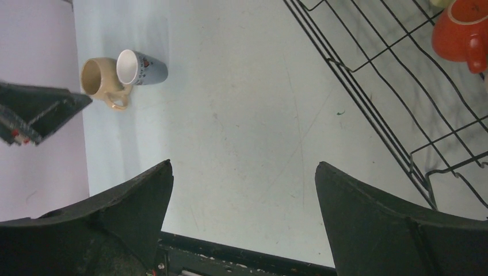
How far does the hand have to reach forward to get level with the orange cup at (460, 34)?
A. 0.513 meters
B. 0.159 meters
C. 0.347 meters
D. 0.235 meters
B. 0.159 meters
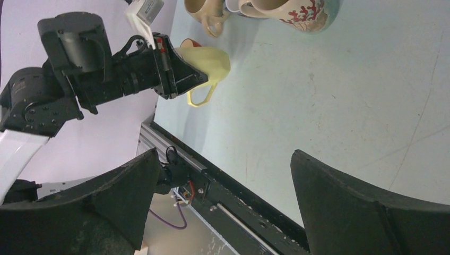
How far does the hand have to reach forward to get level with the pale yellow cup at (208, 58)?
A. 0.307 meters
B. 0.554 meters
A. 0.307 meters
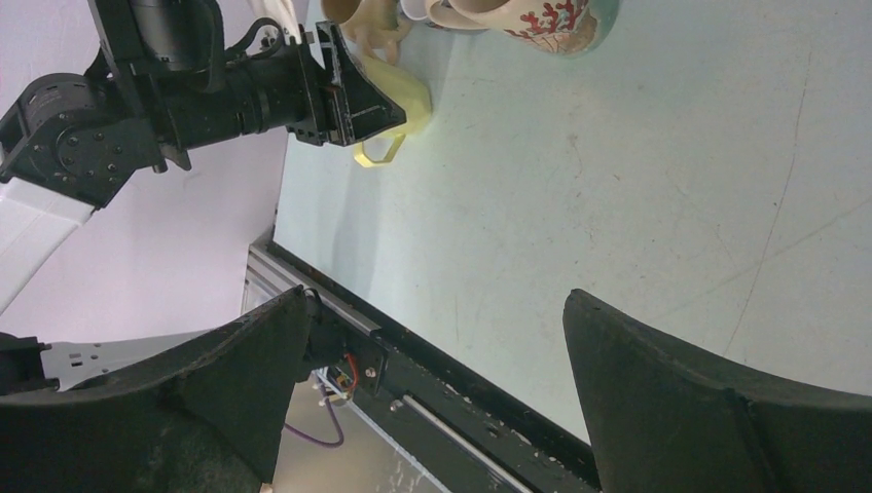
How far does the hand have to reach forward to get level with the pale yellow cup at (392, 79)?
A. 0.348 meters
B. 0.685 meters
A. 0.348 meters
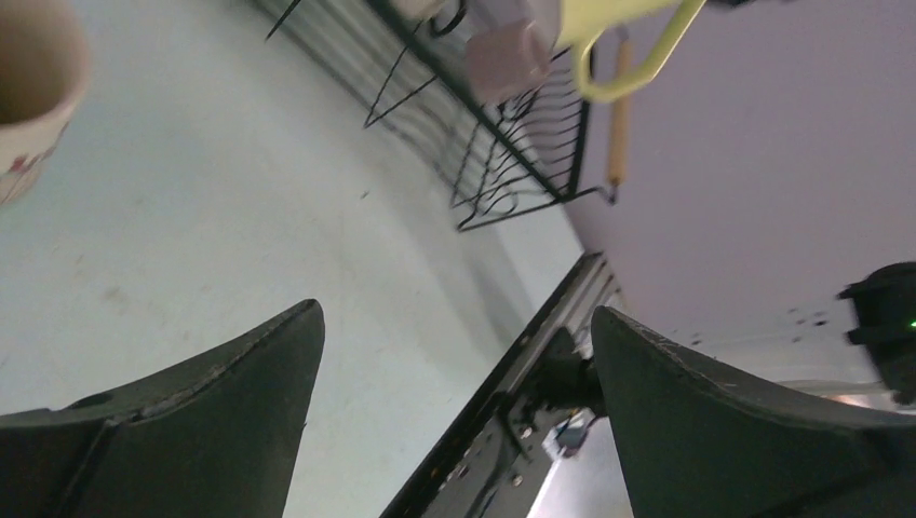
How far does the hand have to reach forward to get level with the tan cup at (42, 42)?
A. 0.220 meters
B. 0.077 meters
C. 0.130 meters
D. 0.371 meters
C. 0.130 meters
